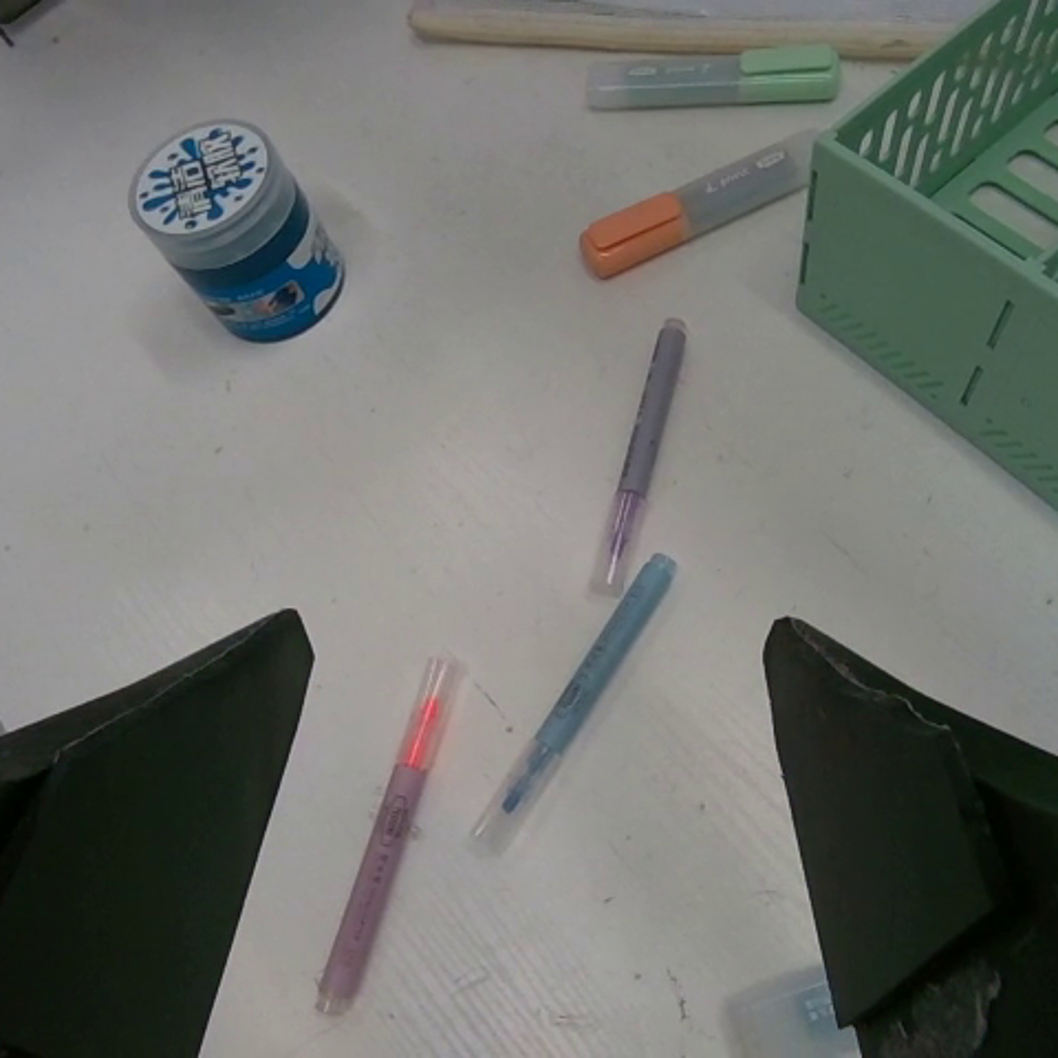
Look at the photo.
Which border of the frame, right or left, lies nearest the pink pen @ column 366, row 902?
left
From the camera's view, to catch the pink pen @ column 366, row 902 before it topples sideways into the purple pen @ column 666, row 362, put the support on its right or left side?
right
